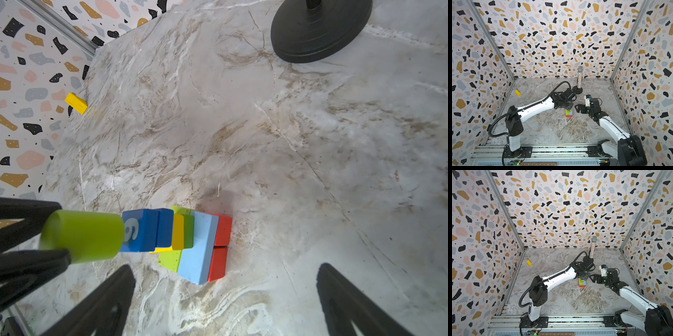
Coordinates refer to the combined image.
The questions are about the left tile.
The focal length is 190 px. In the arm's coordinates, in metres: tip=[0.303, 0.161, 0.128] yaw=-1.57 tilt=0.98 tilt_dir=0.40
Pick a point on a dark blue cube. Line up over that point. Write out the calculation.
Dark blue cube: pixel (141, 230)
Going straight down, the gripper lands at: (281, 262)
Error right in the image ≈ -0.075 m
Error up in the image ≈ 0.025 m
Image right, in the arm's axes = (cos(yaw), sin(yaw)) = (cos(-1.57), sin(-1.57)) = (0.001, -1.000)
Image up, in the arm's axes = (-sin(yaw), cos(yaw)) = (1.000, 0.001)
Move = error right · image right + error up · image up = -0.075 · (0.001, -1.000) + 0.025 · (1.000, 0.001) = (0.025, 0.075) m
Goal = tip + move = (0.303, 0.161) + (0.025, 0.075) = (0.328, 0.236) m
Length of the move = √(0.025² + 0.075²) = 0.079 m
Lined up to begin with (within 0.02 m)? 0.079 ≥ 0.02, so no
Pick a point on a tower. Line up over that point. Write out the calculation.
Tower: pixel (197, 247)
Going straight down, the gripper lands at: (281, 262)
Error right in the image ≈ -0.069 m
Error up in the image ≈ 0.014 m
Image right, in the arm's axes = (cos(yaw), sin(yaw)) = (cos(-1.57), sin(-1.57)) = (0.001, -1.000)
Image up, in the arm's axes = (-sin(yaw), cos(yaw)) = (1.000, 0.001)
Move = error right · image right + error up · image up = -0.069 · (0.001, -1.000) + 0.014 · (1.000, 0.001) = (0.014, 0.069) m
Goal = tip + move = (0.303, 0.161) + (0.014, 0.069) = (0.317, 0.230) m
Length of the move = √(0.014² + 0.069²) = 0.070 m
Lined up to begin with (within 0.02 m)? 0.070 ≥ 0.02, so no
